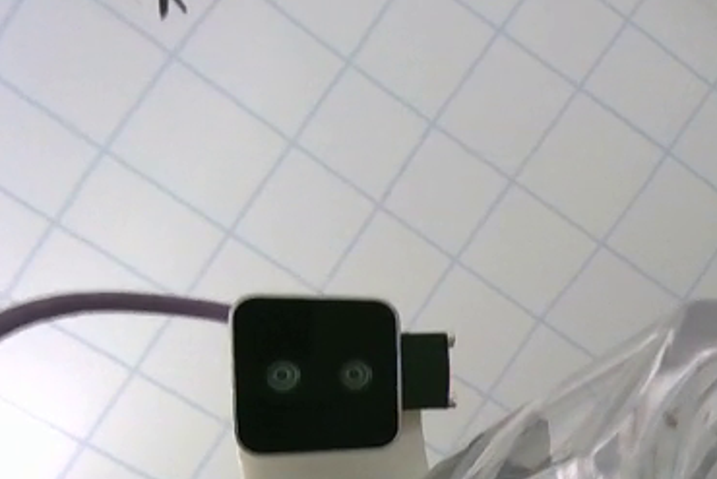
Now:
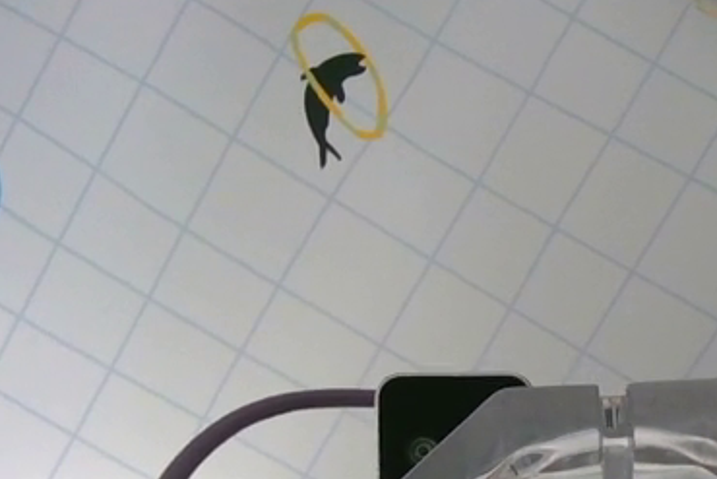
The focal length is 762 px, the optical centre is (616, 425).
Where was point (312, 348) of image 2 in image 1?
[146, 226]
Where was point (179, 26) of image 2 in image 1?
out of view
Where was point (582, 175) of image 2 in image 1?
[465, 69]
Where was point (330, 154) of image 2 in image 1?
[173, 2]
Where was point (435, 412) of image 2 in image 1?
moved
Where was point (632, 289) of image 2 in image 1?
[511, 199]
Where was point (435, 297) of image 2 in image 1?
[293, 184]
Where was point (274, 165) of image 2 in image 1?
[100, 4]
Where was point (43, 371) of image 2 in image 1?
out of view
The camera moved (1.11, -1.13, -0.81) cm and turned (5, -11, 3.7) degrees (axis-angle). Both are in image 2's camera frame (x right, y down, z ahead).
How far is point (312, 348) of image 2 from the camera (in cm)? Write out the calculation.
In image 1: (146, 226)
Lens distortion: small
With the camera's turn undone = (146, 226) rotated by (-5, 11, -3.7) degrees = (326, 333)
Shift in y = 333 − 348 = -15 px
Pixels from centre = 333 − 425 = -92 px
Depth = (focal length × move down − pixels from centre × move ahead) / shift = (762 × (-1.13) − (-92) × (-0.81)) / (-15) = (-861.06 − 74.52) / (-15) = -935.58 / (-15) = 62.4 cm
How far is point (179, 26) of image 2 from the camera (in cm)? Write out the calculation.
In image 1: out of view, so can't triangulate
Depth by eye ≈ 61.7 cm
